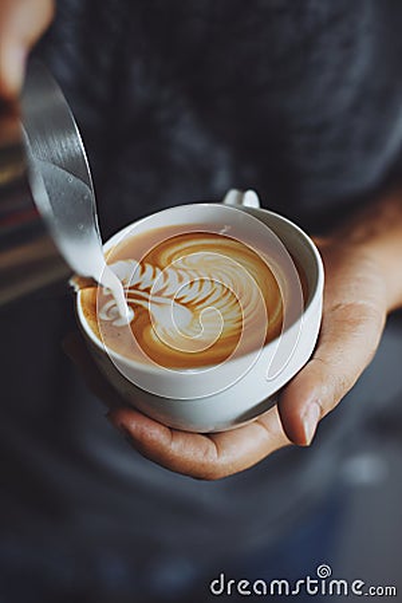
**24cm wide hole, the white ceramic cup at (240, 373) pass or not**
yes

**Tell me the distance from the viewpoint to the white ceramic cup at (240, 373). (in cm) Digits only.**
50.2

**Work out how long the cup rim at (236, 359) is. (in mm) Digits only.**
102

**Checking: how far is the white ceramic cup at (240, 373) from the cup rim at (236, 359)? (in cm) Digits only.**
0.6

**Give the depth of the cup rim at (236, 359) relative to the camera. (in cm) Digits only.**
50.2

